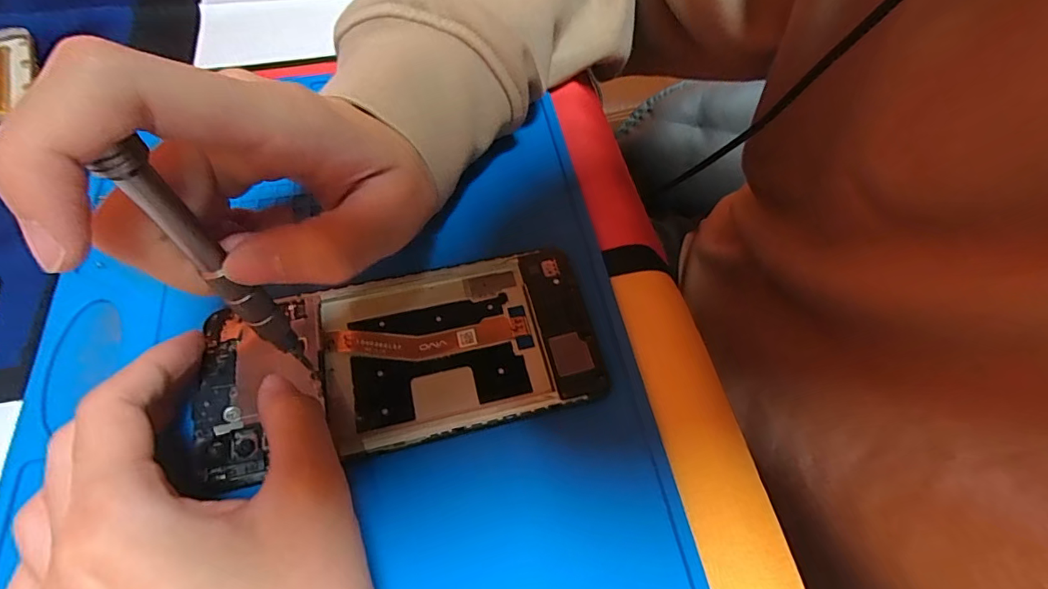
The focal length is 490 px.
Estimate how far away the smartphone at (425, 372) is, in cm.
19.2
